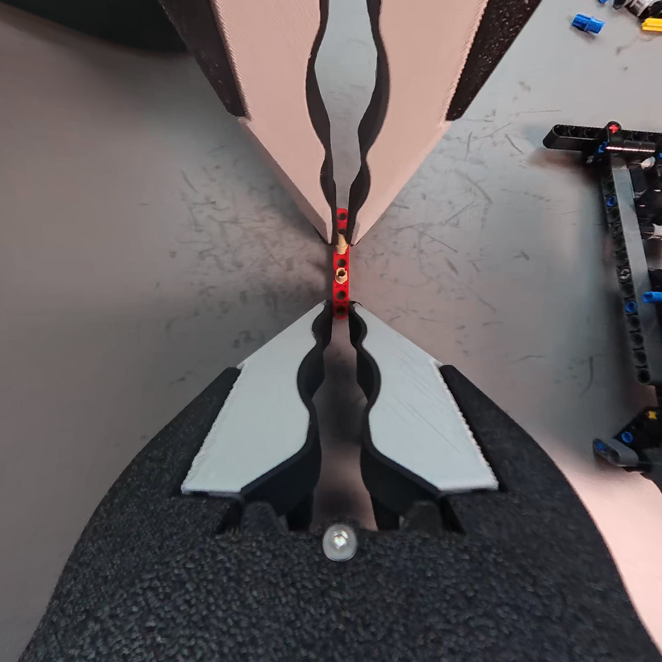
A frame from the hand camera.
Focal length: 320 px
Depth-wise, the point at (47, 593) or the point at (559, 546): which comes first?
the point at (559, 546)
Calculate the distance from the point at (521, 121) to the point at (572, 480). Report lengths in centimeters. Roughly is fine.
~19 cm
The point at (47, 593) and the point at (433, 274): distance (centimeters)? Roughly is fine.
~22 cm
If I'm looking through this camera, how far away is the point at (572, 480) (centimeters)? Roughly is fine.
~14 cm
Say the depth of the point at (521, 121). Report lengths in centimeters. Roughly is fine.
~17 cm
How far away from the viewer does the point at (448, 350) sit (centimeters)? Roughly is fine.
~15 cm
